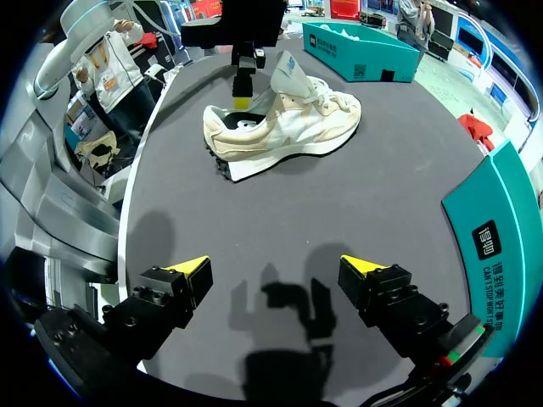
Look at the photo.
Which is nearer to the camera, would you say: the shoe at (288, 127) or the pale tongue at (288, 71)? Tell me briefly. Going with the pale tongue.
How far into the scene is point (383, 261), counting from the camera? Tell me briefly. Depth: 20 centimeters.
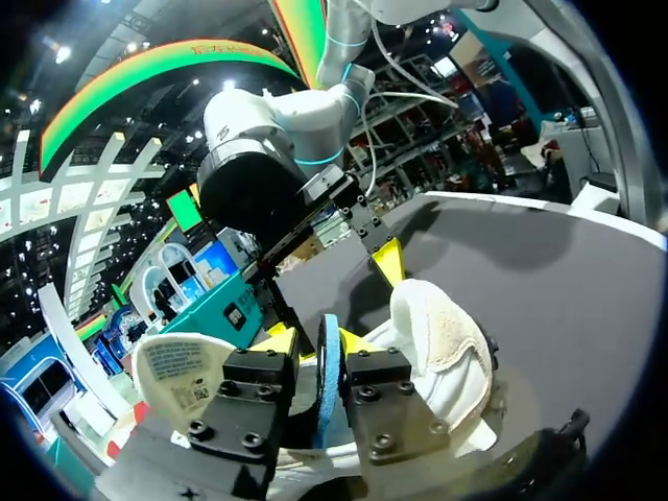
Which is nearer to the camera, would you say: point (356, 388) or point (430, 114)? Tell me briefly. Going with point (356, 388).
How far into the scene is point (353, 198), counting from the camera? Tell me briefly. Depth: 16 centimeters.
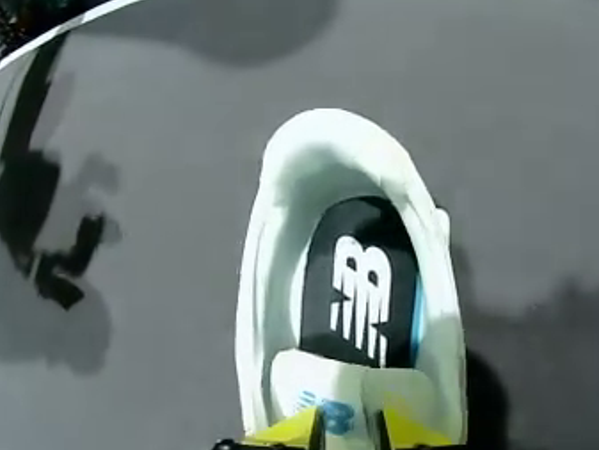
Which is nearer to the camera, would you say: point (134, 322) or point (491, 203)? Tell me briefly. Going with point (491, 203).
How far into the scene is point (404, 317), counting from the camera? Tell me briefly. Depth: 14 centimeters.
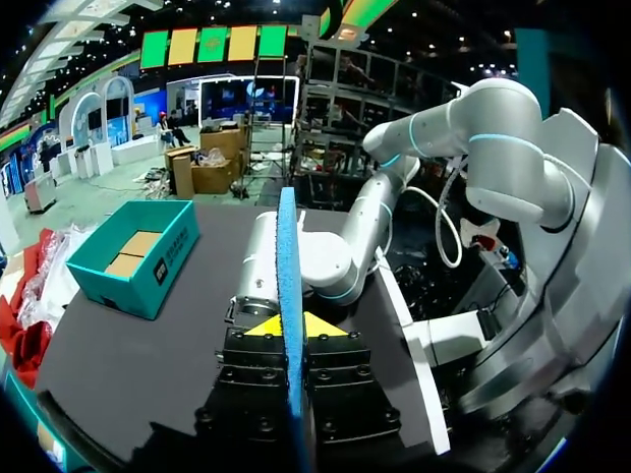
Which is nearer to the camera, would you say: point (197, 78) or the shoebox at (162, 268)? Tell me briefly. Going with the shoebox at (162, 268).
How far into the scene is point (424, 246), counting from the camera? Tell me briefly. Depth: 216 centimeters.
